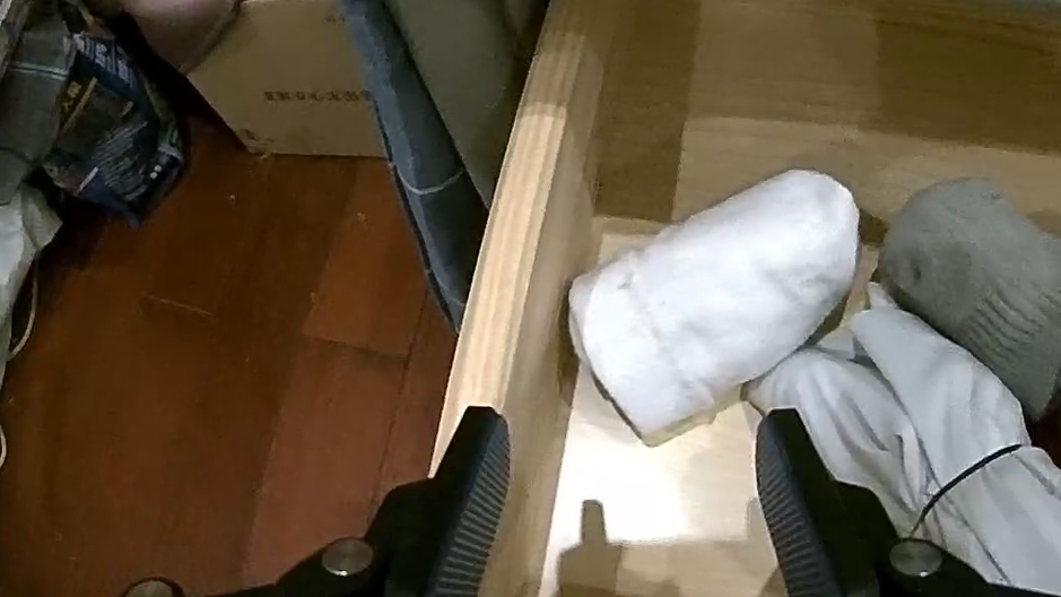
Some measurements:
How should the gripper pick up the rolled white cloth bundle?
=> It should close gently around the middle of the bundle and lift it straight up so that it does not unroll.
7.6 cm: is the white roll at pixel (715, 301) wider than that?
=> No.
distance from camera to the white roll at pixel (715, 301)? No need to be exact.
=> About 20 cm from the camera.
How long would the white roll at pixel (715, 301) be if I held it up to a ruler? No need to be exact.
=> My estimate is 9 cm.
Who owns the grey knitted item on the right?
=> The photo does not show who owns the grey knitted item, so this cannot be determined.
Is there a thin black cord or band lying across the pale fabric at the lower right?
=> Yes, a thin black cord or band crosses the pale fabric at the lower right.
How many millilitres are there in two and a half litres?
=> 2,500 millilitres
